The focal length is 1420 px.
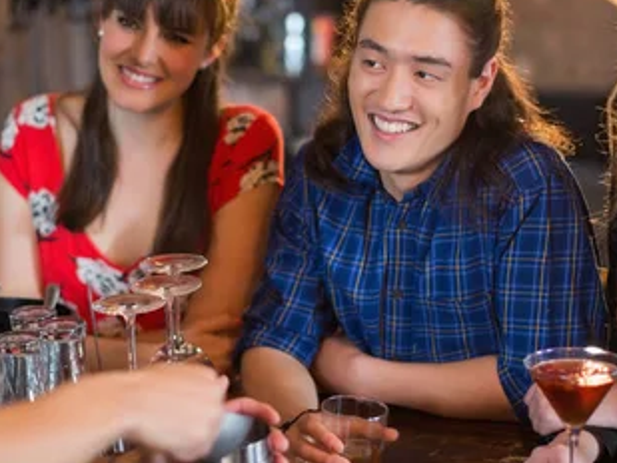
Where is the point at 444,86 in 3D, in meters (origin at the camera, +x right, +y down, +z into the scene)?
(0.23, -0.24, 2.38)

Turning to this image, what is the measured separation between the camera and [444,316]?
2.44m

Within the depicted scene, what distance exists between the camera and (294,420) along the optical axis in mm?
2169

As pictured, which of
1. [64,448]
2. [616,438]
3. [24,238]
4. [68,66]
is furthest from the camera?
[68,66]

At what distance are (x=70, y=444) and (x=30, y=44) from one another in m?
3.24

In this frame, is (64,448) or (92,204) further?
(92,204)

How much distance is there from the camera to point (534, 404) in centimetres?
207

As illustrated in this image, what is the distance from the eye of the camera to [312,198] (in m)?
2.52

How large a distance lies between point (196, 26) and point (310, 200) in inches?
20.4

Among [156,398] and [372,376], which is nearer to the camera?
[156,398]

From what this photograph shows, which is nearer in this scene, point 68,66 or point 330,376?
point 330,376

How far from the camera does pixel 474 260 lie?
239 cm

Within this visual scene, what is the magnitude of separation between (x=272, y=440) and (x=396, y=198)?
30.6 inches

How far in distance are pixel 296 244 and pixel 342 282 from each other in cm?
11

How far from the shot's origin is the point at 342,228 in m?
2.49

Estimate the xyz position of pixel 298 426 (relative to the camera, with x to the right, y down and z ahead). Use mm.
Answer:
(-14, 283, 2056)

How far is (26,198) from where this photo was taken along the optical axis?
2.94 metres

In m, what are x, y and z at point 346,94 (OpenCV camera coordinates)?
(0.07, -0.25, 2.58)

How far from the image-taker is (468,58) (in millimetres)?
2397

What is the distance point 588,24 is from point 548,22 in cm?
17

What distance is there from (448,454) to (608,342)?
1.31 feet

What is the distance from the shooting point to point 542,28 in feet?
20.8

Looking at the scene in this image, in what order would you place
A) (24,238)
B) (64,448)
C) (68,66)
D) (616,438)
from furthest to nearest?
1. (68,66)
2. (24,238)
3. (616,438)
4. (64,448)
